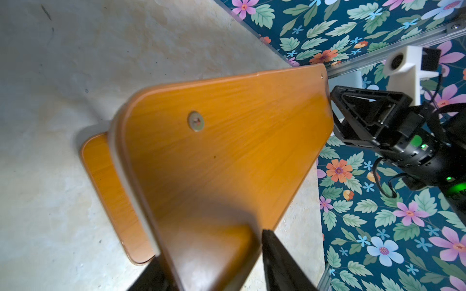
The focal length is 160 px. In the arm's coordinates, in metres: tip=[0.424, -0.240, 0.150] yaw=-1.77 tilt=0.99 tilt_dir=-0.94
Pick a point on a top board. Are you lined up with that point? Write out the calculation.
Top board: at (227, 150)
Going straight down, the gripper lands at: (225, 238)
Offset right in the image ≈ -0.013 m
Offset up in the image ≈ 0.045 m
Image right, in the arm's axes = (cos(yaw), sin(yaw)) = (cos(-1.77), sin(-1.77)) = (-0.198, -0.980)
Image up, in the arm's axes = (-sin(yaw), cos(yaw)) = (0.980, -0.198)
Move = offset right × image right + offset up × image up = -0.013 × (-0.198, -0.980) + 0.045 × (0.980, -0.198) = (0.047, 0.004) m
New position = tip + move = (0.424, -0.240) + (0.047, 0.004) = (0.471, -0.236) m
Distance to move = √(0.047² + 0.004²) = 0.047 m
Lined up (within 0.02 m)? 0.047 ≥ 0.02, so no
